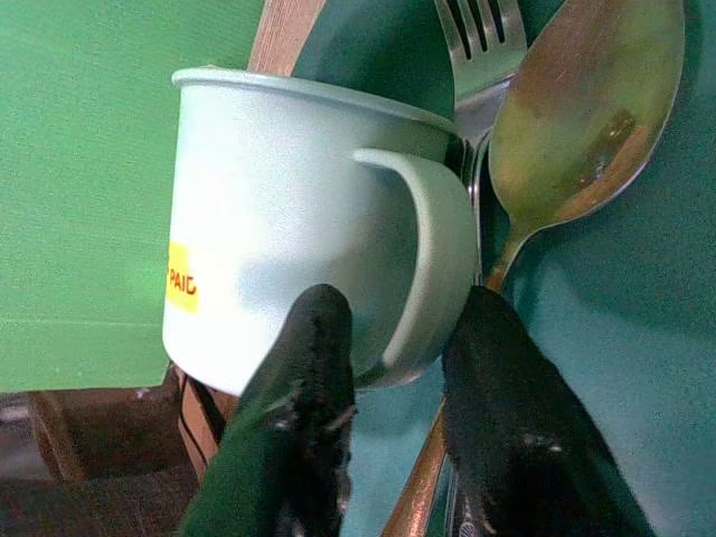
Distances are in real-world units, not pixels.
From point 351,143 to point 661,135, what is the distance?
0.07 m

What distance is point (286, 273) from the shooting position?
116 mm

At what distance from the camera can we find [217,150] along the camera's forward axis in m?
0.11

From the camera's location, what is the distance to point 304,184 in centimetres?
11.0

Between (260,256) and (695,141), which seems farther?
(260,256)

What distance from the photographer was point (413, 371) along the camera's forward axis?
91 mm

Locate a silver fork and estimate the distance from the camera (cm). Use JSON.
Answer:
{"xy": [481, 44], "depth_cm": 12.1}

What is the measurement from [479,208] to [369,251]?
0.03 meters

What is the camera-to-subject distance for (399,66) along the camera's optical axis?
0.14 m

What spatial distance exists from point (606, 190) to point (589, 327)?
0.03 m

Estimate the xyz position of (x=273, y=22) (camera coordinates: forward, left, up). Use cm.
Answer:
(23.5, 4.4, 12.5)

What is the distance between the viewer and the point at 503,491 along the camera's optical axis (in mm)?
62

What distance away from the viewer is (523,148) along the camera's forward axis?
10.6 centimetres

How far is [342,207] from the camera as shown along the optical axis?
11.3cm

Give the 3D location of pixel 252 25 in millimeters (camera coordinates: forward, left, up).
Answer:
(243, 57, 128)

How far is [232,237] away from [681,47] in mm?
105

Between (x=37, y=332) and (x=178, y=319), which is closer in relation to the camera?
(x=178, y=319)

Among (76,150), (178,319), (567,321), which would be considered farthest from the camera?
(76,150)
